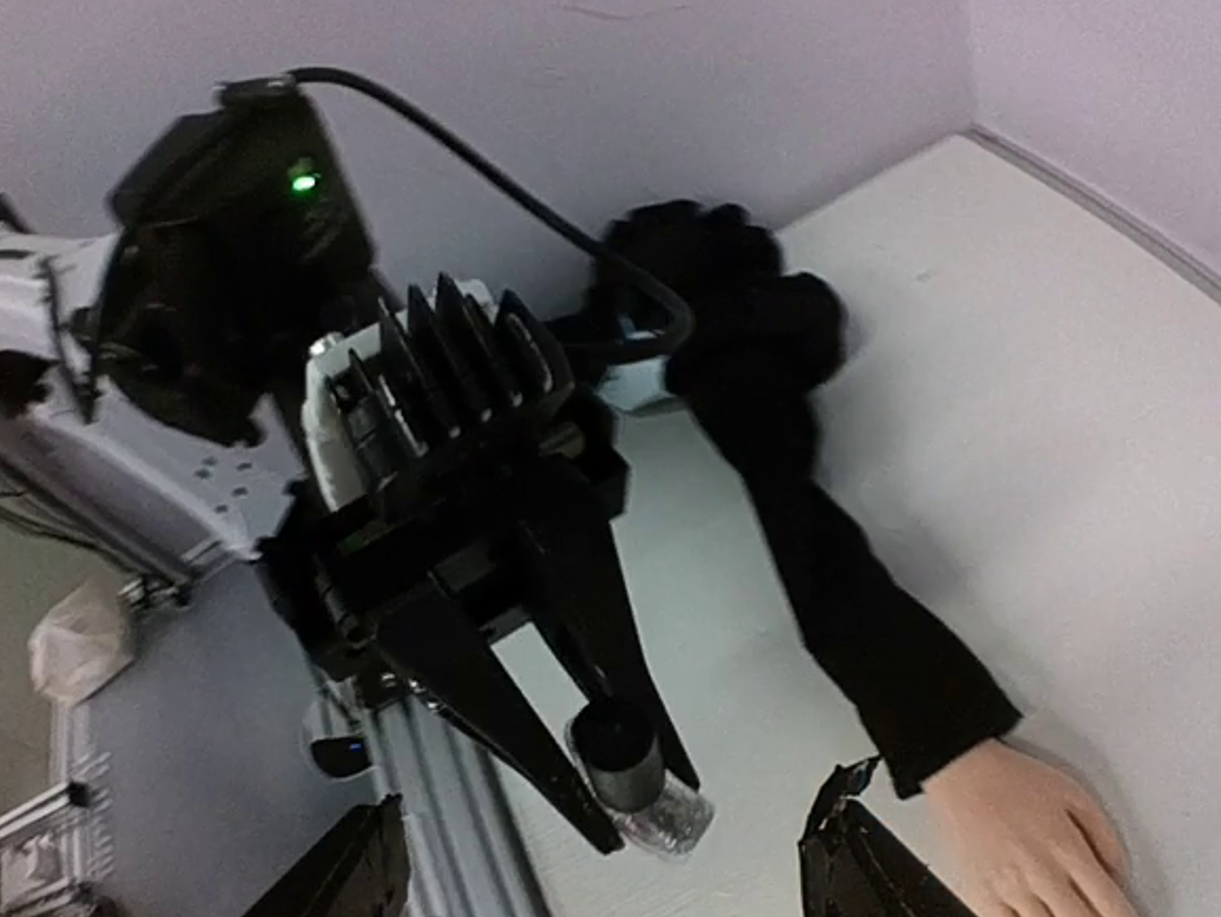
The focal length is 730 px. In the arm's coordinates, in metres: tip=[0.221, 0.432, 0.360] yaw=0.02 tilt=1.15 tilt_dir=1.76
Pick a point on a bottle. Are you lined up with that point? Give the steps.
Bottle: pixel (649, 803)
Going straight down, the gripper lands at: (826, 902)
Offset right in the picture ≈ -0.011 m
Offset up in the picture ≈ 0.013 m
Picture right, in the arm's axes = (cos(yaw), sin(yaw)) = (cos(0.02), sin(0.02)) = (1.000, 0.020)
Picture up, in the arm's axes = (-sin(yaw), cos(yaw)) = (-0.020, 1.000)
Move = offset right × picture right + offset up × picture up = -0.011 × (1.000, 0.020) + 0.013 × (-0.020, 1.000) = (-0.011, 0.013) m
Target = tip + move = (0.221, 0.432) + (-0.011, 0.013) = (0.210, 0.445) m
Length of the move = √((-0.011)² + 0.013²) = 0.017 m
Lined up (within 0.02 m)? 0.017 < 0.02, so yes
